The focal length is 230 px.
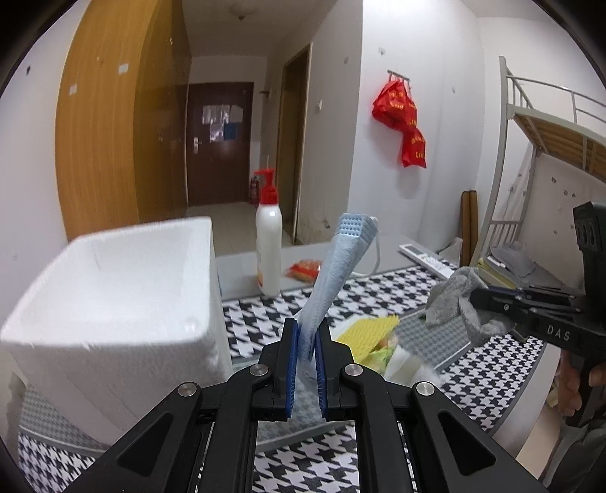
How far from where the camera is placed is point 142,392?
0.314 feet

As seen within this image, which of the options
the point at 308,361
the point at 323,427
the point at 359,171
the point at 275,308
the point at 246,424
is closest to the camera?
the point at 246,424

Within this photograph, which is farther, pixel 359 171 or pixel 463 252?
pixel 463 252

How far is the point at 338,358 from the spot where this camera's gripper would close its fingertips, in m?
0.045

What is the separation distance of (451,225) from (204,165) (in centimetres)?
344.9

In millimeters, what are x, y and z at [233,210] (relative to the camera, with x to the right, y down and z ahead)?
(-1064, -793, 3291)

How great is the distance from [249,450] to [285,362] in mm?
40

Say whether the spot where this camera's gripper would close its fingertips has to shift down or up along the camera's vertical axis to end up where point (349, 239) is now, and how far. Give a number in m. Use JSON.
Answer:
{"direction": "up", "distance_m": 0.047}

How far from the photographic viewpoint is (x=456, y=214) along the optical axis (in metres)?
1.918

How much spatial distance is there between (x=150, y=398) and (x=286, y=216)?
292.1 centimetres

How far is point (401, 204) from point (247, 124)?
111.34 inches

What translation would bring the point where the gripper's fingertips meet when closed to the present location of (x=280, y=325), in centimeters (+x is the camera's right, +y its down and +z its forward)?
(-3.4, 5.4, 19.3)

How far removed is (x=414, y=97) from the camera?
1.189 metres

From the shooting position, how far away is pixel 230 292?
1.254 feet

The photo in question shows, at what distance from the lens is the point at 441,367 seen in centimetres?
25.7

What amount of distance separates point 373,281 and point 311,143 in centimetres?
169.2

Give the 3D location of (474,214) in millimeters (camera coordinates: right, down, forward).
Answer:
(1723, -497, 1879)

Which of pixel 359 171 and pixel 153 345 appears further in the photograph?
pixel 359 171

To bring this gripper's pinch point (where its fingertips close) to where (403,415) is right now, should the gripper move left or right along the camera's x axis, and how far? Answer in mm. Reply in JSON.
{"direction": "right", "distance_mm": 34}

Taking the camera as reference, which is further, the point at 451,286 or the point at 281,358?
the point at 451,286

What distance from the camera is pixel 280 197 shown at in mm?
2825

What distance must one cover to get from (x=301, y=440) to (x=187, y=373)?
0.150 m

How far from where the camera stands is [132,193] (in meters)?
0.991

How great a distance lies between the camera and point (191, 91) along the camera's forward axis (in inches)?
98.48

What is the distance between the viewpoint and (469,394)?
21.1cm

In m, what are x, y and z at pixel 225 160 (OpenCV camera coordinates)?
(-1.244, -1.630, 3.276)

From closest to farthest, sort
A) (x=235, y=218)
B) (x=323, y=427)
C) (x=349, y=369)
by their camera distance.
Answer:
(x=349, y=369)
(x=323, y=427)
(x=235, y=218)
